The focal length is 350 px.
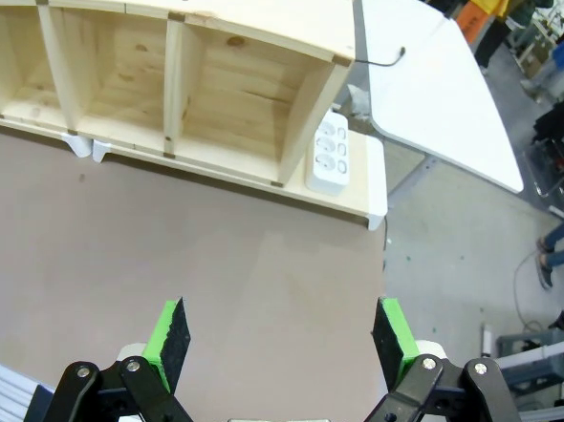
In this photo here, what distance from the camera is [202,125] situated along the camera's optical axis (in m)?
0.593

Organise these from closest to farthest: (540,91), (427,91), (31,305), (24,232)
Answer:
(31,305) → (24,232) → (427,91) → (540,91)

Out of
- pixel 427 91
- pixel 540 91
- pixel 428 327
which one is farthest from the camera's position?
pixel 540 91

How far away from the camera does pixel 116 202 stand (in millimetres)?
552

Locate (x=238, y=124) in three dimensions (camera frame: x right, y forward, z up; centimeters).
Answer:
(-7.9, 61.7, 15.8)

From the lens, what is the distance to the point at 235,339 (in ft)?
1.663

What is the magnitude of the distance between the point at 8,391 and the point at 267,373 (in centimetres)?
41.9

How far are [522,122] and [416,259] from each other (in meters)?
2.836

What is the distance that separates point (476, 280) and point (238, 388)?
1.908 meters

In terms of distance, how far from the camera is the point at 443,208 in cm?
208.0

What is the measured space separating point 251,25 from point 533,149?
12.292 ft

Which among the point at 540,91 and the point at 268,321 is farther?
the point at 540,91

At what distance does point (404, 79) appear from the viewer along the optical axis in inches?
40.18

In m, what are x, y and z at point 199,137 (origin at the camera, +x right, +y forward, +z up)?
(-0.143, 0.580, 0.128)

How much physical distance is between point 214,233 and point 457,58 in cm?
131.4

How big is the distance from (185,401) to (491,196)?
2612mm

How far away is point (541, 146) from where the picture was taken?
2847 mm

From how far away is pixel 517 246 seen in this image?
2175 mm

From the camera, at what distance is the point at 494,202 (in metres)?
2.305

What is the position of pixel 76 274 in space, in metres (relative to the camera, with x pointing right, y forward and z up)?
(-0.325, 0.477, -0.101)

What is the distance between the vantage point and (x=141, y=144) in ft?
1.774

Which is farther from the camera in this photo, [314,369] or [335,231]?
[335,231]
